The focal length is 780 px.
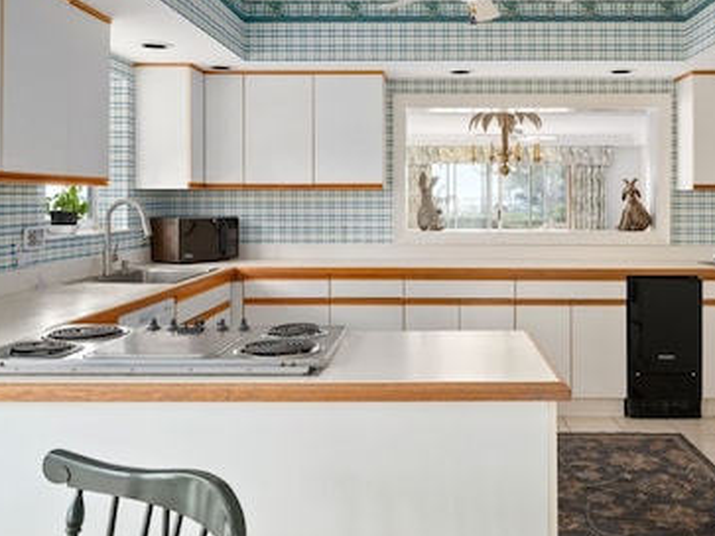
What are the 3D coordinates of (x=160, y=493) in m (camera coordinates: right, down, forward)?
(-0.28, 0.32, 1.16)

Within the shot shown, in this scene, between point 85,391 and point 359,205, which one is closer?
point 85,391

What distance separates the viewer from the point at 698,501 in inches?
131

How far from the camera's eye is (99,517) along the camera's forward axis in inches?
76.2

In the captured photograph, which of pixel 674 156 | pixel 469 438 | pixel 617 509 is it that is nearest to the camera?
pixel 469 438

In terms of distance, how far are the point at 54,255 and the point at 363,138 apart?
2019 millimetres

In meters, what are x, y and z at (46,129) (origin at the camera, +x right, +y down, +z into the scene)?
(-1.16, -0.53, 3.01)

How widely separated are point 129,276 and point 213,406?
7.91ft

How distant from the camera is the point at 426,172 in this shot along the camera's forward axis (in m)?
5.53

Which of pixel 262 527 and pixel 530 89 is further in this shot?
pixel 530 89

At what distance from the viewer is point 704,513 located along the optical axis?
3219 millimetres

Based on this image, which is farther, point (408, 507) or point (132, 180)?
point (132, 180)

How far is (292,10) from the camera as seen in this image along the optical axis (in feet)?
15.3

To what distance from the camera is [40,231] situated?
365 cm

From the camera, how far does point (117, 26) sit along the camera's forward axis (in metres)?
3.74

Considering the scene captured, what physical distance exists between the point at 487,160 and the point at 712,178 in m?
2.24

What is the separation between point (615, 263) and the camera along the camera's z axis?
4.87m

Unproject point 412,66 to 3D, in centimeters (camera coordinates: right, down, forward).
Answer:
(34, -125, 476)

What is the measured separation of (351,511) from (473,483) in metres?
0.30

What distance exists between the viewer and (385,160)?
16.8ft

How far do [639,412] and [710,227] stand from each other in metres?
1.45

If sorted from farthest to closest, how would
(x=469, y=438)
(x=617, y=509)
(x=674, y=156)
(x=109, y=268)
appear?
(x=674, y=156) > (x=109, y=268) > (x=617, y=509) > (x=469, y=438)

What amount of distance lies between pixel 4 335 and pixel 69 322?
0.29m
